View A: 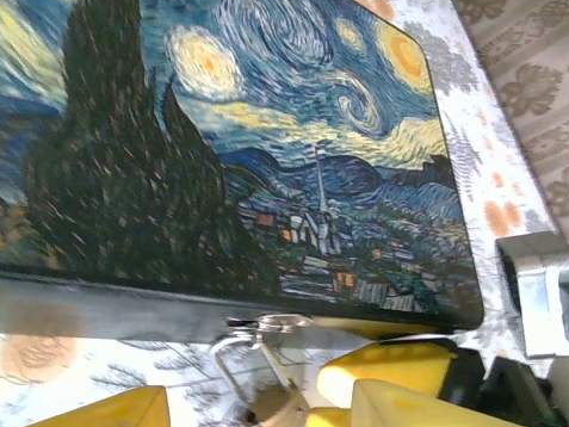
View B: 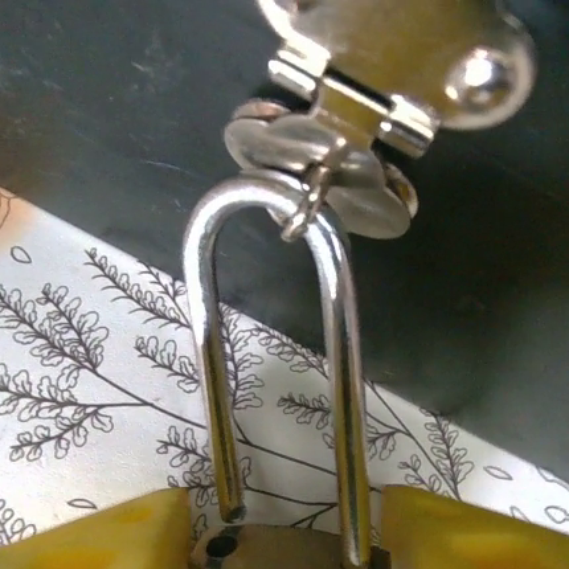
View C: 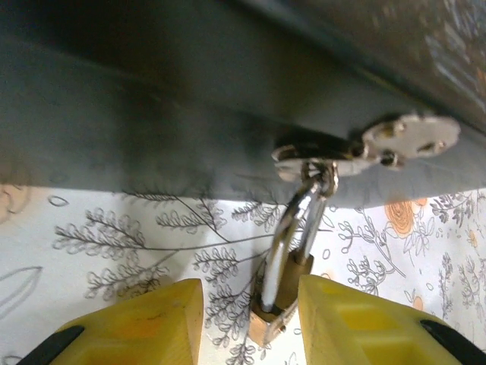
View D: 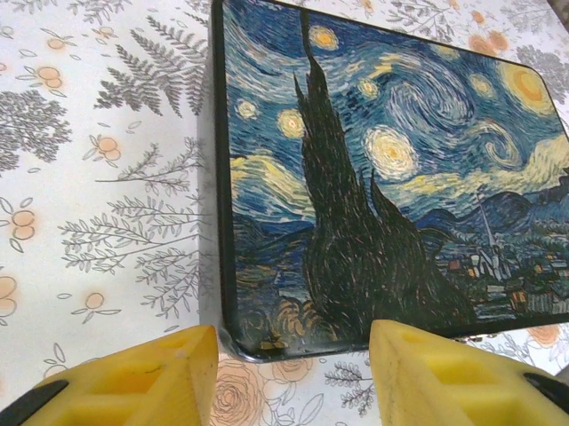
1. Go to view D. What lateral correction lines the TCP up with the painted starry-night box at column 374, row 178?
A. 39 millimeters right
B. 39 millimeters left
A.
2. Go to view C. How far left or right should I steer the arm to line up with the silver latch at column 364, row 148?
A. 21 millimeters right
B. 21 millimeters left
A.
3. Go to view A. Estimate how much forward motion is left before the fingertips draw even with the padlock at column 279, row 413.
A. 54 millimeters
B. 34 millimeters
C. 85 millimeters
C.
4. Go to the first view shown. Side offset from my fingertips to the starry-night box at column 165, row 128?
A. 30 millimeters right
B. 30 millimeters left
B.
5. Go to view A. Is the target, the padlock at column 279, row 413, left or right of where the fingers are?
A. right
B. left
A.
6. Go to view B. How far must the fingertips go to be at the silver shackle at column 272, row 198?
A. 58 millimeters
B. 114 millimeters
A.
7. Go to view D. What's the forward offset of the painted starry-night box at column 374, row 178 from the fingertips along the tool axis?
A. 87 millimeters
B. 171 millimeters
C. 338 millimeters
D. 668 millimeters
A.
